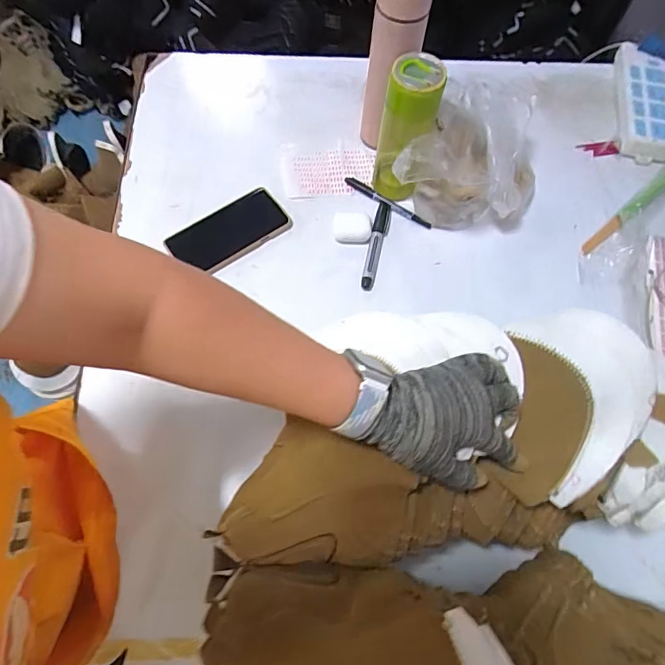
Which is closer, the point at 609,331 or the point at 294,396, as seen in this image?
the point at 294,396

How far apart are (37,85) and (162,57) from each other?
4.582 feet

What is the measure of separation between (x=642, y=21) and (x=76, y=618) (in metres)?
1.487

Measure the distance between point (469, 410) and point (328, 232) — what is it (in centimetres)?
34.8

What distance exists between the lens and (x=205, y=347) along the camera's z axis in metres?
0.298

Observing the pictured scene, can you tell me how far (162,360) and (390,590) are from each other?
26.2 centimetres

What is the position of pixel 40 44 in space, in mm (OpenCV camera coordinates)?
(-1056, -1042, 1679)

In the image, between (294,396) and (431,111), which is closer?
(294,396)

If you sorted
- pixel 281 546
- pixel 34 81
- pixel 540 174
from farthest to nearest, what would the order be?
pixel 34 81 → pixel 540 174 → pixel 281 546

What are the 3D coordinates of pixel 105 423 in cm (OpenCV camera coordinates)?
(-27.2, 10.9, 55.4)

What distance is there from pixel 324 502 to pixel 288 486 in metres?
0.039

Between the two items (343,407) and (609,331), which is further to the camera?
(609,331)

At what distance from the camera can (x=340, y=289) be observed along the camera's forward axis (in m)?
0.622

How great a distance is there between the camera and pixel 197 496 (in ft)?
1.844

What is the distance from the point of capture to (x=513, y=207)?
0.625m

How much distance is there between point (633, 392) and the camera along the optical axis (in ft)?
1.443

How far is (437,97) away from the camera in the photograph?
51.6cm

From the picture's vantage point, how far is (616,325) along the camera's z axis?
45.1cm

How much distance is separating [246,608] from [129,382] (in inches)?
12.22

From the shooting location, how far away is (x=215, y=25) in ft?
4.626

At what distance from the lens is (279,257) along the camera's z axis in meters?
0.642

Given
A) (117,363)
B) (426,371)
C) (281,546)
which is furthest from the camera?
(426,371)

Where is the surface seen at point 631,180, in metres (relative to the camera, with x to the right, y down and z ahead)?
(0.462, -0.235, 0.716)
